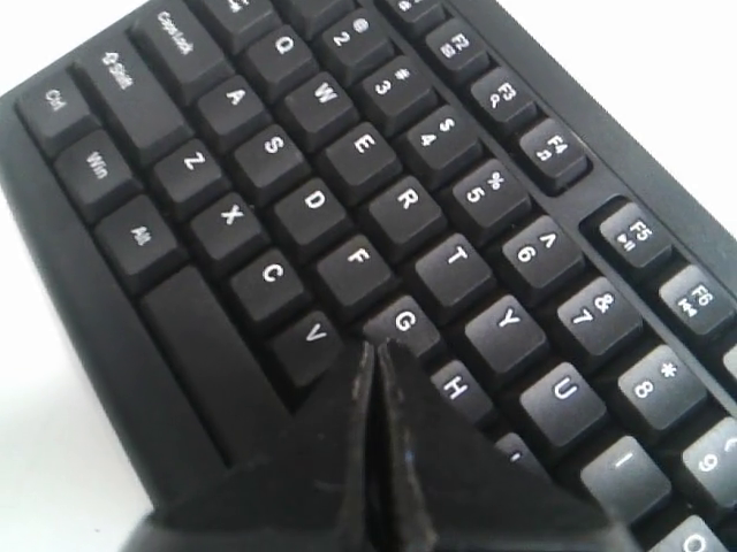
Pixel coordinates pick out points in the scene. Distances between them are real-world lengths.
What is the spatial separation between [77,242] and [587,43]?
156 mm

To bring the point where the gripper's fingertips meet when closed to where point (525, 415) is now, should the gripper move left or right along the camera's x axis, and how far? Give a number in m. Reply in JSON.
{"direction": "right", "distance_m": 0.033}

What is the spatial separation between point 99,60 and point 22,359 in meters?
0.085

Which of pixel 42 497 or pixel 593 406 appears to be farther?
pixel 42 497

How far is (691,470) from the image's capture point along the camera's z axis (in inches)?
4.64

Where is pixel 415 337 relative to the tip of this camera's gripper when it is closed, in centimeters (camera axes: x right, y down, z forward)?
(0.9, -1.4, 1.1)

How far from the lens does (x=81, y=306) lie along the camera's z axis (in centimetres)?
14.6

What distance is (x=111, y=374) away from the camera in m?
0.141

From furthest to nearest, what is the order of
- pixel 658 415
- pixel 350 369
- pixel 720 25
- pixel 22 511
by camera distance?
pixel 720 25 > pixel 22 511 > pixel 658 415 > pixel 350 369

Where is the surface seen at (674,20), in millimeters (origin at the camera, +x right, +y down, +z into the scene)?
(93, -71, 174)

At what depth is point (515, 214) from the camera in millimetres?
138

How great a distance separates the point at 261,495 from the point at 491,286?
0.283ft

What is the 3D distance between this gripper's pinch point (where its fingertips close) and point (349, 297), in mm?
28

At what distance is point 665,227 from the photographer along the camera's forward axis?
5.35 inches

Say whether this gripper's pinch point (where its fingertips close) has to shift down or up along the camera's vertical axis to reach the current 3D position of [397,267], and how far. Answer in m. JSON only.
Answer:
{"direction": "up", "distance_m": 0.030}

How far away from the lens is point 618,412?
12.4 cm

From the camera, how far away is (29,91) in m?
0.161

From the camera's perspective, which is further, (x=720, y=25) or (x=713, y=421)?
(x=720, y=25)

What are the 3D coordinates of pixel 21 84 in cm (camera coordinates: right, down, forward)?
(-10.0, -4.9, 16.6)

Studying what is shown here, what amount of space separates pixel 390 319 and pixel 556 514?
0.079 meters

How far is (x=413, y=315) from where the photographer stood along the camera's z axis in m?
0.133

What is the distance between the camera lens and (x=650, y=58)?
6.73 inches

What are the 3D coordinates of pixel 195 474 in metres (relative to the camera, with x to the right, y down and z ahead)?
(-0.040, 0.051, 0.131)

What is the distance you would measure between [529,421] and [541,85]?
84 millimetres

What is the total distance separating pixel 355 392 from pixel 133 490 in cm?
8.6

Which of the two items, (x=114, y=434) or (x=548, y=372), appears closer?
(x=548, y=372)

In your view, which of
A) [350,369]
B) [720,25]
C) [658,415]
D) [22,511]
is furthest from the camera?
[720,25]
